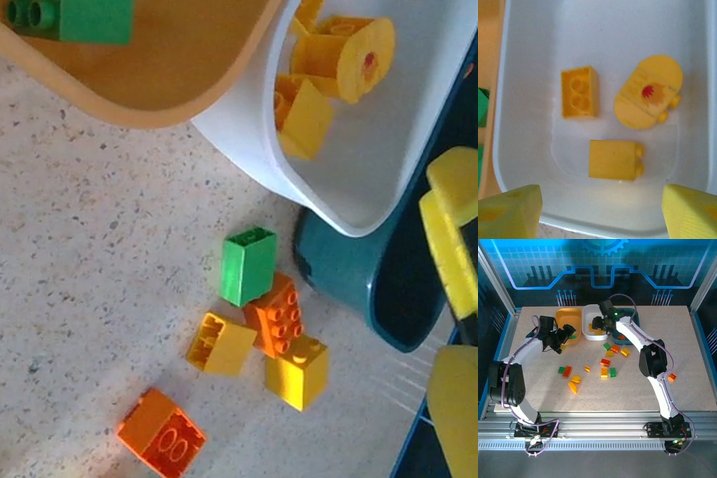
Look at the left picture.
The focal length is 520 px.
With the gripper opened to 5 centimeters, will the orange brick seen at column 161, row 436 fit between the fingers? yes
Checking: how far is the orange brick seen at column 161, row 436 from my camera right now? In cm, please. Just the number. 27.6
